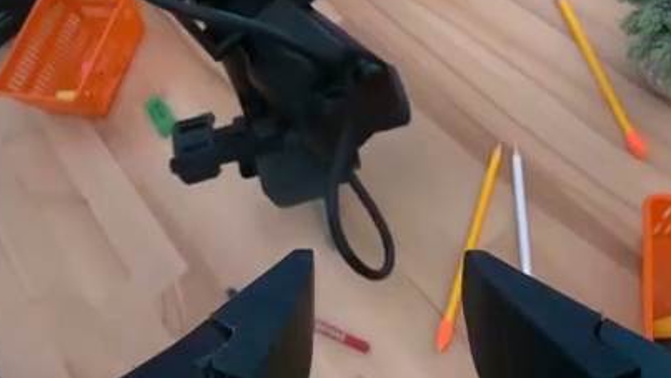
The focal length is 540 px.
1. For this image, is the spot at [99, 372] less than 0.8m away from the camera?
Yes.
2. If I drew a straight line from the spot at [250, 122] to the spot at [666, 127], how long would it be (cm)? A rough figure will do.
~33cm.
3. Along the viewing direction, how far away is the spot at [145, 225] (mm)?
~517mm.
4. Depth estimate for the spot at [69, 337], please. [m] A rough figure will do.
~0.49m.
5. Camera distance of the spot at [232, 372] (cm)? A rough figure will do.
~6cm.
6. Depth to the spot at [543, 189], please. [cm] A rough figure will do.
~44cm.
